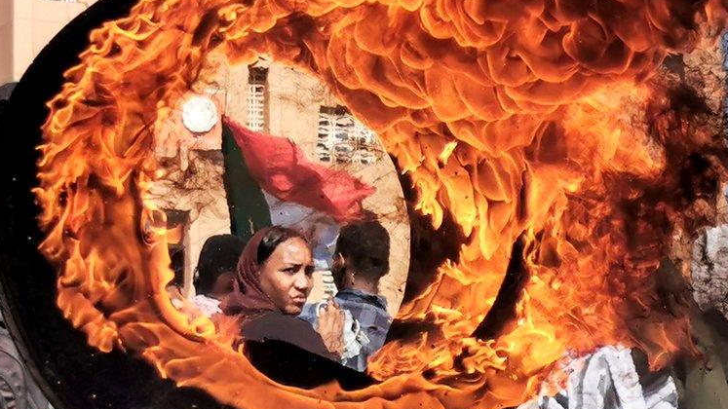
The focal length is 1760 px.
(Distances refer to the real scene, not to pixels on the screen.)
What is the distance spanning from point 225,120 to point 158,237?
0.49 metres

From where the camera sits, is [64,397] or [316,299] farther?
[316,299]

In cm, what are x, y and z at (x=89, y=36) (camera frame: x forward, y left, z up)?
(448, 70, 43)

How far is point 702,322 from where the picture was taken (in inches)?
231

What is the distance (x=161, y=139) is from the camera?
488 cm

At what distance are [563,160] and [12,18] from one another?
7183 millimetres

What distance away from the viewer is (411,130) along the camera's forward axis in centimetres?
522

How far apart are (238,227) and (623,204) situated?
114 centimetres

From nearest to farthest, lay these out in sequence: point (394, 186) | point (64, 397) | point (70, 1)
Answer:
point (64, 397) < point (394, 186) < point (70, 1)

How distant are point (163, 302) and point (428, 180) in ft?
2.99

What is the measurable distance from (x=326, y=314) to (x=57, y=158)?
3.39ft

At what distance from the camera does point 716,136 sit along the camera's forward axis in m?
5.33

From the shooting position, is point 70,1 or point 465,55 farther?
point 70,1

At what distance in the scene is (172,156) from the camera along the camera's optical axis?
4.97 meters

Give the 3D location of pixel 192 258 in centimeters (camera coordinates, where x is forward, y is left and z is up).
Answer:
(504, 49, -15)

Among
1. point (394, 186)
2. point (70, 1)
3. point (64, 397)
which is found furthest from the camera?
point (70, 1)

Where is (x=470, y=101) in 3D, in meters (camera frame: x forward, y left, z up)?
(5.06, -0.30, 0.29)

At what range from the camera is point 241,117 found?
521 centimetres

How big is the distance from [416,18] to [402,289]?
2.85 feet

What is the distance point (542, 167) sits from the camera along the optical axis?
5.10 meters

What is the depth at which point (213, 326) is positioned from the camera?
4.89 m

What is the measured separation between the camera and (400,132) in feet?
17.1
